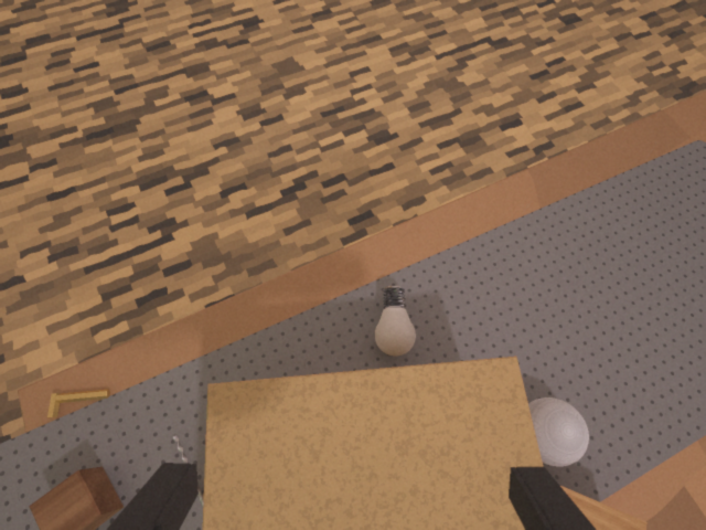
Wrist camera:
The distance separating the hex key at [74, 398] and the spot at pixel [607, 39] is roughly 186.2 centimeters.
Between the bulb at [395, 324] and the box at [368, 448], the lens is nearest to the box.
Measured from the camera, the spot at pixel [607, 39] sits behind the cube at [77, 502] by 123.7 centimeters.
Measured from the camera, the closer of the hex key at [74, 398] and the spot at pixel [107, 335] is the hex key at [74, 398].
